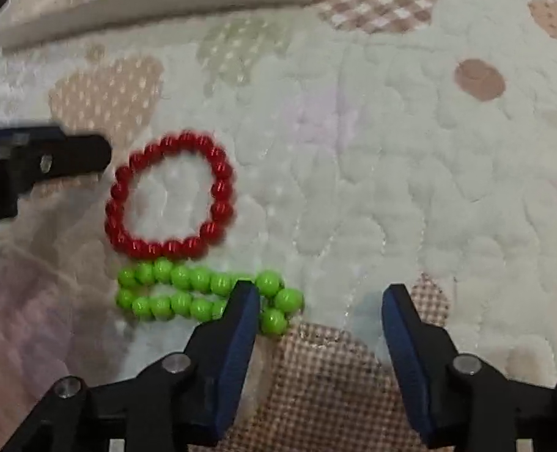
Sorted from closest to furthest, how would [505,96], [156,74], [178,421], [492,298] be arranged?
[178,421], [492,298], [505,96], [156,74]

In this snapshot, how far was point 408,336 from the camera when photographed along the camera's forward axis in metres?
0.090

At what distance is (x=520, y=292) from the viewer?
0.383ft

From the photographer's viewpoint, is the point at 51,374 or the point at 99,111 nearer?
the point at 51,374

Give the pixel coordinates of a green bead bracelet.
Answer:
(174, 278)

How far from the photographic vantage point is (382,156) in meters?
0.148

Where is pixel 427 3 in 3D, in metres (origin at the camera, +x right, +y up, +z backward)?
(0.082, 0.126, -0.173)

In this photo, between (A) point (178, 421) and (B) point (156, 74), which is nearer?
(A) point (178, 421)

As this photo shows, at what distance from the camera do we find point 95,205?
6.92 inches

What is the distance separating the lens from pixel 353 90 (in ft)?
0.533

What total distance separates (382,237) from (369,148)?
40 millimetres

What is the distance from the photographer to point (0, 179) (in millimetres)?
82

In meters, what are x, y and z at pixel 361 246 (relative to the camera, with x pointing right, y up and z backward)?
(0.031, -0.008, -0.138)

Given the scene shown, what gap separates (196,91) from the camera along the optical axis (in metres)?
0.185

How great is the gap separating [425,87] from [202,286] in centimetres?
13.0

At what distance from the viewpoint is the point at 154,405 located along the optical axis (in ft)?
0.221

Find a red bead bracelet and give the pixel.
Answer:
(220,176)

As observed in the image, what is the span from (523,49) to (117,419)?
22.6cm

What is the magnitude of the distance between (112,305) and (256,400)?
7.7cm
